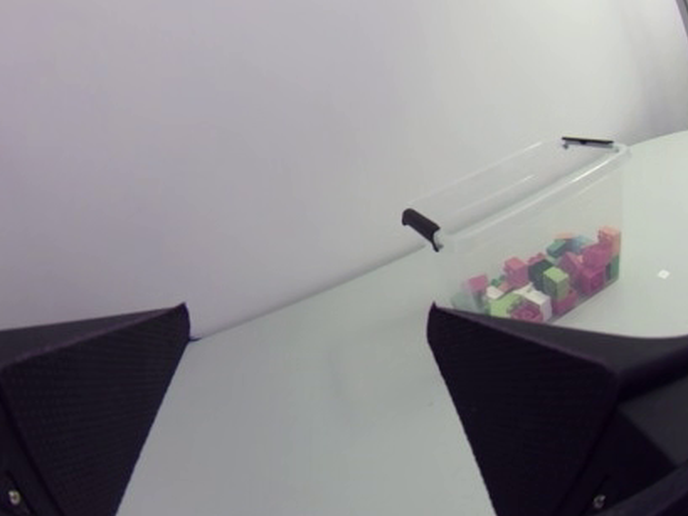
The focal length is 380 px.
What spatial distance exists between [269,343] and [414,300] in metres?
0.274

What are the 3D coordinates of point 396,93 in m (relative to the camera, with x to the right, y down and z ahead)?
(0.110, -0.327, 0.710)

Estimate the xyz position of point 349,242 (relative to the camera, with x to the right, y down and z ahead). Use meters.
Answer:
(0.011, -0.031, 0.798)

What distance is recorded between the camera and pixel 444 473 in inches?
12.53

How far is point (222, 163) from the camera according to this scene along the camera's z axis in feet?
2.302

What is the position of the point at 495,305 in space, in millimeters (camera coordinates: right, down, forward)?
(169, 55, 400)

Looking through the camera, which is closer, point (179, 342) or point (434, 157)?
point (179, 342)

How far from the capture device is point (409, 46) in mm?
681

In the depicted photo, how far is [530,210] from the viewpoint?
1.149 ft

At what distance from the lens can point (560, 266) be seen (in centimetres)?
40.0

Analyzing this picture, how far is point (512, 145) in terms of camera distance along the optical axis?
78.7 centimetres

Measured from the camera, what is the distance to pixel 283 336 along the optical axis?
697 mm

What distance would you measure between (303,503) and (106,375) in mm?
363

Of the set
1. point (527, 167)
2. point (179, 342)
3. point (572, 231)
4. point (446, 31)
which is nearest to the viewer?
point (179, 342)

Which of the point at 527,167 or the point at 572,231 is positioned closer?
the point at 572,231

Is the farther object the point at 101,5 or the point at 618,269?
the point at 101,5

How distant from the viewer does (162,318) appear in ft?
0.277

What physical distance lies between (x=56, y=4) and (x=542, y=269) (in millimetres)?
1024

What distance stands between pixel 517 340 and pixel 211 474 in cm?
47.7

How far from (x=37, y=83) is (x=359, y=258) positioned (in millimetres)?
826

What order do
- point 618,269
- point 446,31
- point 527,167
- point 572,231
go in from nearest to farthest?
point 572,231 < point 618,269 < point 527,167 < point 446,31

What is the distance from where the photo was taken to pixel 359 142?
0.731m

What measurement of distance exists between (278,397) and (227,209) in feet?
1.284
